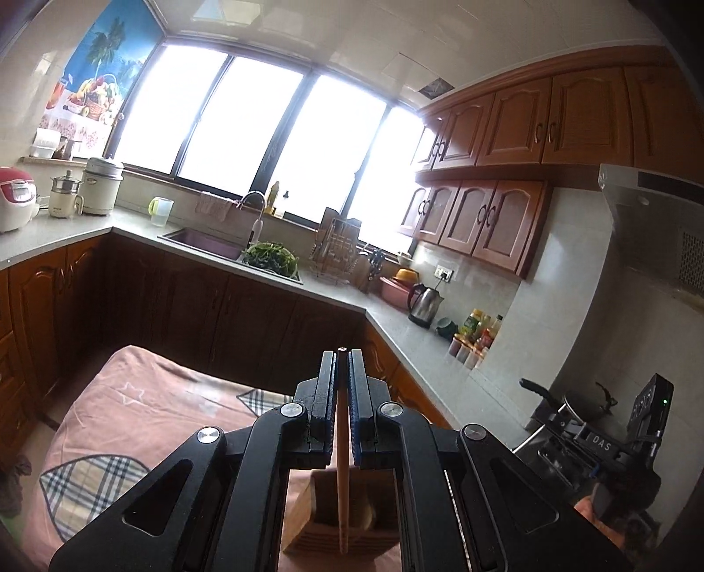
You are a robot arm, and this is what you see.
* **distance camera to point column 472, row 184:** 1.25 m
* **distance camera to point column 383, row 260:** 1.91 m
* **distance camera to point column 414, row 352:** 1.05 m
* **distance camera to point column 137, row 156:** 1.47 m
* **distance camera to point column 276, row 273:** 1.41 m
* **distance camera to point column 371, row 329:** 1.29 m
